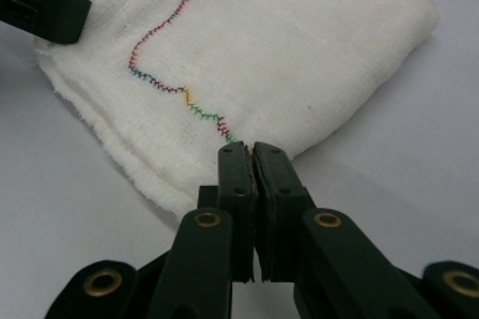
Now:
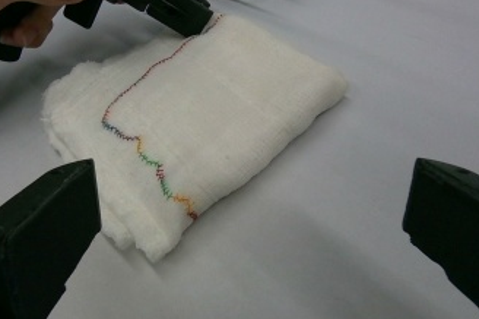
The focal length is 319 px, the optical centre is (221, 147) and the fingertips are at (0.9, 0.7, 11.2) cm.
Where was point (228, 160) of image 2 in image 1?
[310, 109]
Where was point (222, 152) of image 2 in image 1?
[301, 101]
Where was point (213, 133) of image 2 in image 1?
[286, 81]
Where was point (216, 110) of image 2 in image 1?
[282, 50]
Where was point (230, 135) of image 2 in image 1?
[307, 82]
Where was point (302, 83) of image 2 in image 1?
[391, 16]
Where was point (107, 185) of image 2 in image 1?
[153, 145]
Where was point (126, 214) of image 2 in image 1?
[187, 181]
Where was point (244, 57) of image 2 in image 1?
out of view
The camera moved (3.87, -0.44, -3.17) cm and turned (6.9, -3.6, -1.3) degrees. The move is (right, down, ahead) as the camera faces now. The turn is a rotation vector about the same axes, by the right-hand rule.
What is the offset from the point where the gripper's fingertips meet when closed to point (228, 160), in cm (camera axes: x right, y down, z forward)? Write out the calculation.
Match in image 1: (310, 109)
Lens distortion: small
Corrected for the turn = (310, 109) rotated by (-6.9, 3.6, 1.3) degrees = (332, 150)
Disparity in x = 332 − 228 = 104 px
Pixels from centre = 332 − 221 = 111 px
Depth = (focal length × move right − pixels from centre × move ahead) / disparity = (319 × 3.87 − 111 × (-3.17)) / 104 = (1234.53 − (-351.87)) / 104 = 1586.4 / 104 = 15.3 cm
Right of the camera = (x − centre x) × depth / focal length = (228 − 221) × 15.3 / 319 = 0.3 cm
Down from the camera = (y − centre y) × depth / focal length = (160 − 147) × 15.3 / 319 = 0.6 cm
Offset = (right, down, depth) − fingertips = (0.3, 0.6, 15.3) − (0.9, 0.7, 11.2) = (-0.6, -0.1, 4.1) cm
Is that point where the fingertips would close? no
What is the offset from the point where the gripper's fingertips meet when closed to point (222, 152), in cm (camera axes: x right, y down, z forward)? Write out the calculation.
Match in image 1: (301, 101)
Lens distortion: small
Corrected for the turn = (301, 101) rotated by (-6.9, 3.6, 1.3) degrees = (322, 141)
Disparity in x = 322 − 222 = 100 px
Pixels from centre = 322 − 221 = 101 px
Depth = (focal length × move right − pixels from centre × move ahead) / disparity = (319 × 3.87 − 101 × (-3.17)) / 100 = (1234.53 − (-320.17)) / 100 = 1554.7 / 100 = 15.5 cm
Right of the camera = (x − centre x) × depth / focal length = (222 − 221) × 15.5 / 319 = 0.0 cm
Down from the camera = (y − centre y) × depth / focal length = (152 − 147) × 15.5 / 319 = 0.2 cm
Offset = (right, down, depth) − fingertips = (0.0, 0.2, 15.5) − (0.9, 0.7, 11.2) = (-0.9, -0.5, 4.3) cm
Is that point where the fingertips would close? no
